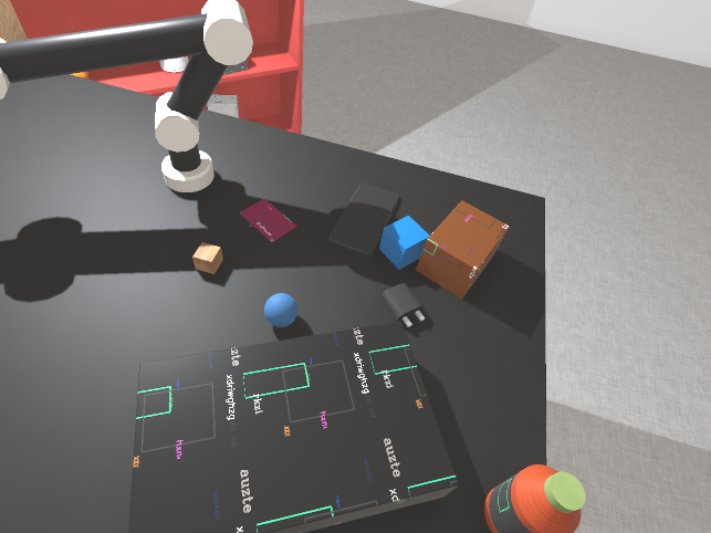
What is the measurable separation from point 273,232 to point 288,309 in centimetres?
17.6

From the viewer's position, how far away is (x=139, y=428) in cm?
45.3

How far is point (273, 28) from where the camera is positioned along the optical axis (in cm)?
143.9

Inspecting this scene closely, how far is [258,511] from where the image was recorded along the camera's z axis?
42.2cm

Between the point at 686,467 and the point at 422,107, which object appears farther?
the point at 422,107

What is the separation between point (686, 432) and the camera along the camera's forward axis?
1.424 meters

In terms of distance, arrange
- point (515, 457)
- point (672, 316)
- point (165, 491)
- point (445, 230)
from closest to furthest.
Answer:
1. point (165, 491)
2. point (515, 457)
3. point (445, 230)
4. point (672, 316)

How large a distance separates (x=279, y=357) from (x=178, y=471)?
0.150 meters

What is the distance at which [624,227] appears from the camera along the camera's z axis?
1973mm

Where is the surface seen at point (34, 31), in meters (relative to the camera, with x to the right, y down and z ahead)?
(-0.873, -0.640, 1.134)

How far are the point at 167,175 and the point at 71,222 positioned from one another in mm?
163

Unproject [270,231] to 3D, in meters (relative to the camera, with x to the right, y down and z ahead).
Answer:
(-0.140, -0.058, 0.709)

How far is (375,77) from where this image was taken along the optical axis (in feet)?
8.317

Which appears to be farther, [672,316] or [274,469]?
[672,316]

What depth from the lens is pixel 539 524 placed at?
0.414 metres

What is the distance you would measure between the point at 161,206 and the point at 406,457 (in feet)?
1.771

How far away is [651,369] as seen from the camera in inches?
60.89

